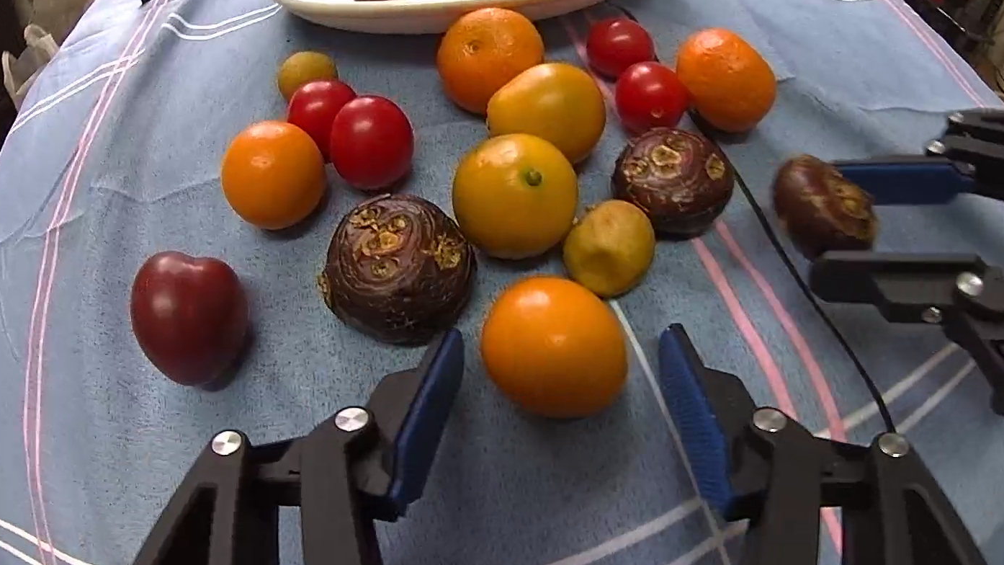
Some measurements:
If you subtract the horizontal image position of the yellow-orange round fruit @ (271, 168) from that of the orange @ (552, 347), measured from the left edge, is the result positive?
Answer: yes
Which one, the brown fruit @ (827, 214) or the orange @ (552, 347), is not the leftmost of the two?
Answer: the brown fruit
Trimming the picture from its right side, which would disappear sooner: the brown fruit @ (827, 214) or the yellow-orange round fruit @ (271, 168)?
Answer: the brown fruit
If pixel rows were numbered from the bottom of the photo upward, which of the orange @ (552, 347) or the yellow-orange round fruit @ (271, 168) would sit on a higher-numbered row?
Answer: the yellow-orange round fruit
